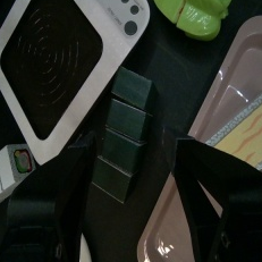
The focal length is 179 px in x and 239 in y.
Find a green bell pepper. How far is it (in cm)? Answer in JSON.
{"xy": [196, 0], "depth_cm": 15.3}
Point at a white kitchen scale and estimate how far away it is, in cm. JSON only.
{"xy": [73, 58], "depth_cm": 19.9}
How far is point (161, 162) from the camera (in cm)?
19.7
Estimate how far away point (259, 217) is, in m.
0.071
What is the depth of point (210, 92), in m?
0.169
